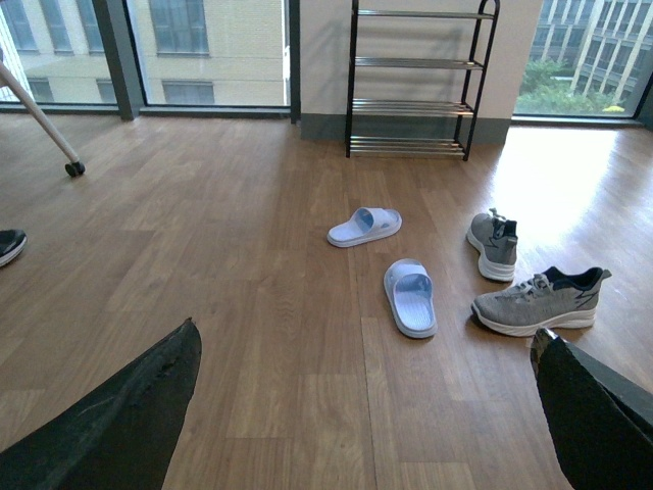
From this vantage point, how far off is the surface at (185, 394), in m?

It's about 0.090 meters away.

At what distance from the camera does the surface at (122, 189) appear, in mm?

Approximately 1391 millimeters.

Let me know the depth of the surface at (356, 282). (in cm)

Estimated at 96.0 centimeters.

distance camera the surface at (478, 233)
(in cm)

The surface at (478, 233) sits about 106.6 centimeters away.

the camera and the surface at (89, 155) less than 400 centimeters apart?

Yes

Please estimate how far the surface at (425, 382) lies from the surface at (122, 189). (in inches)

I get 46.8 inches.

